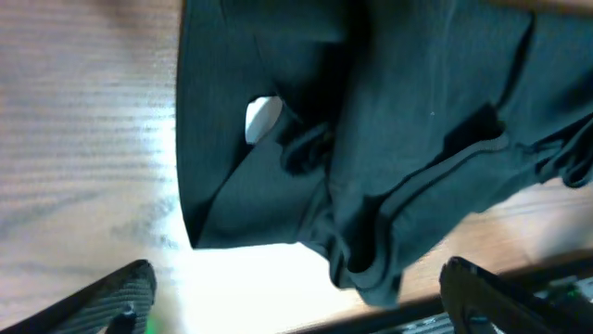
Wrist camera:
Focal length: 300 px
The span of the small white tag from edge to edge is 0.018m.
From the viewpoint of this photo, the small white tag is 0.182m away.
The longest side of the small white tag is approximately 0.030m.
